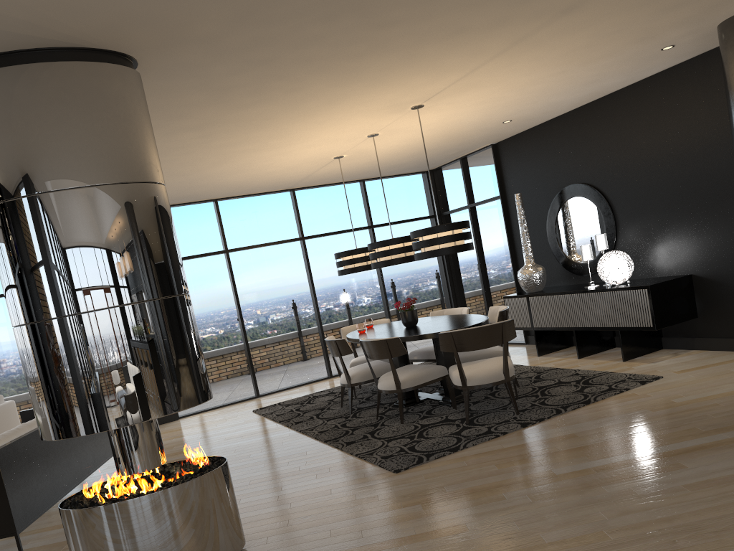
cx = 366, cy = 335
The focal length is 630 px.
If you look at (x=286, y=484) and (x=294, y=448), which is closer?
(x=286, y=484)

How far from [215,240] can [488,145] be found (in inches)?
152

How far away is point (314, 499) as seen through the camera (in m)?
4.21

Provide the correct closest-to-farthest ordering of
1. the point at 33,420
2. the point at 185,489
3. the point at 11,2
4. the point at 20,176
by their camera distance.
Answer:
the point at 11,2, the point at 20,176, the point at 185,489, the point at 33,420

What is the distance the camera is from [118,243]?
3.13 metres

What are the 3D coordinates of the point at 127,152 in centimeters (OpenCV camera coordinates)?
(-120, -92, 317)

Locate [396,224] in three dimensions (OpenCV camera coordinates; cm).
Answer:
(45, -169, 959)

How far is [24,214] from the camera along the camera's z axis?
9.88 ft

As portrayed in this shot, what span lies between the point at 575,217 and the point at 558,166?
0.65 metres

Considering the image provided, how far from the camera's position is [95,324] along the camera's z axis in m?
3.09

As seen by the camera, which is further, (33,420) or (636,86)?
(636,86)

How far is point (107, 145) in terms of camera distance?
10.2 ft

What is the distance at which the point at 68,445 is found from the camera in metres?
5.10

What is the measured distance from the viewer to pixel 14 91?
9.70ft

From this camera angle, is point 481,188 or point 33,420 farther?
point 481,188

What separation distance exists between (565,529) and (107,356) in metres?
2.40

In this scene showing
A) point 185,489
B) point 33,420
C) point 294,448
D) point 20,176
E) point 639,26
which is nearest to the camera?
point 20,176

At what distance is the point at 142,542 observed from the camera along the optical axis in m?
3.20

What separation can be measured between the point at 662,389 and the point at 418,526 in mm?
2831

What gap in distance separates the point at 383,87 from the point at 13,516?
394cm

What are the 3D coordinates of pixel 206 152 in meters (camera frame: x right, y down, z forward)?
(-1.45, -1.66, 5.71)

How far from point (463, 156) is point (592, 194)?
240 cm

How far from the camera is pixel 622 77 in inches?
237
